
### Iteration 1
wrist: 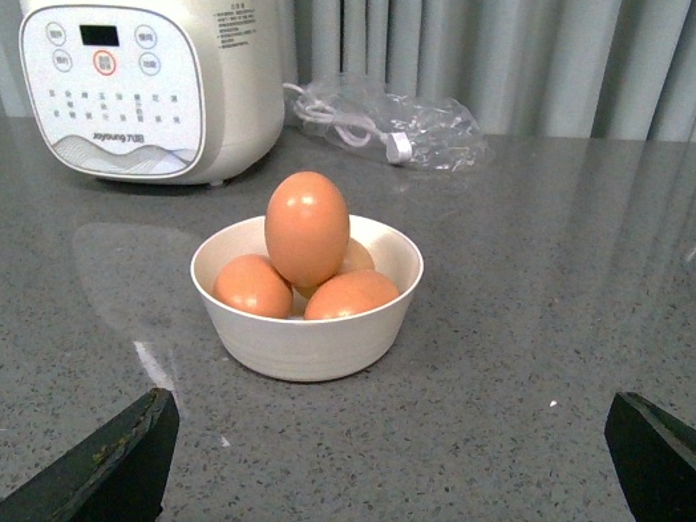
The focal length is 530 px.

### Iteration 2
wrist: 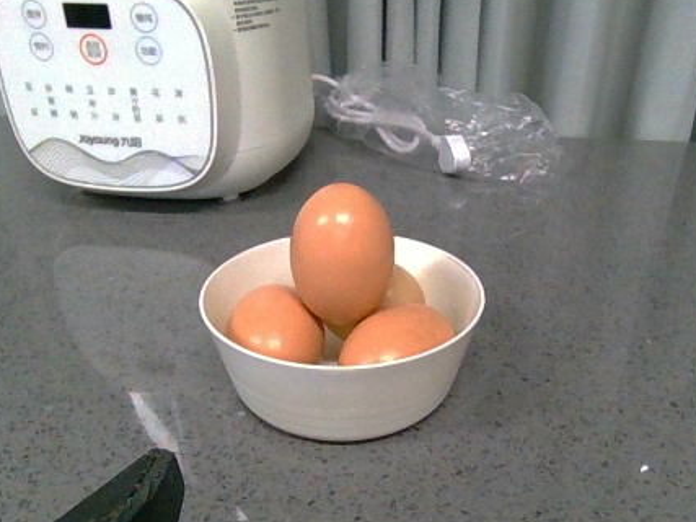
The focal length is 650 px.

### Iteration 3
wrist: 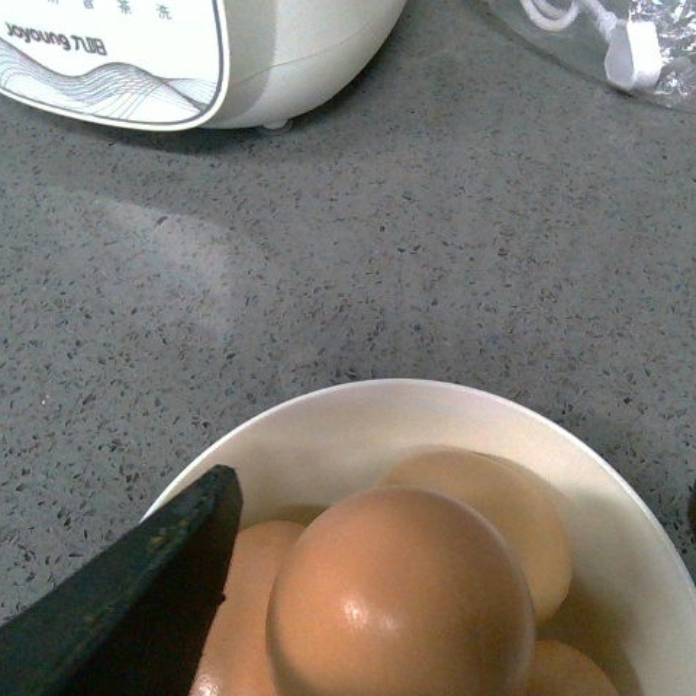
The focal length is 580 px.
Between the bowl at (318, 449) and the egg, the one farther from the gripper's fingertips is the bowl.
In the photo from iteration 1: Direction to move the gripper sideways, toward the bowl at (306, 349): left.
